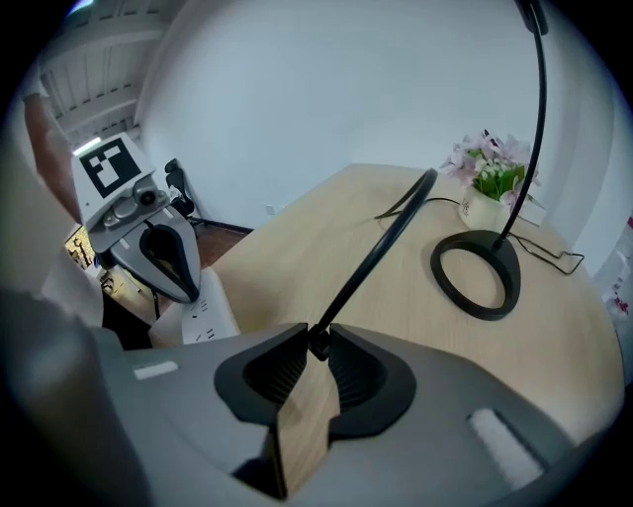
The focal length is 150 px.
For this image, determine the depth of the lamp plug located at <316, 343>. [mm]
I'd say 101 mm.
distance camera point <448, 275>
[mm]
Around 163 mm.
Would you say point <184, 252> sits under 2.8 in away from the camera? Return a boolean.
False
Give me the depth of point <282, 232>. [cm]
That's 29.4 cm.
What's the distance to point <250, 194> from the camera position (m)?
Approximately 1.241 m.
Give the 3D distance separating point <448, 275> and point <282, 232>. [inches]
Roughly 11.4 in.
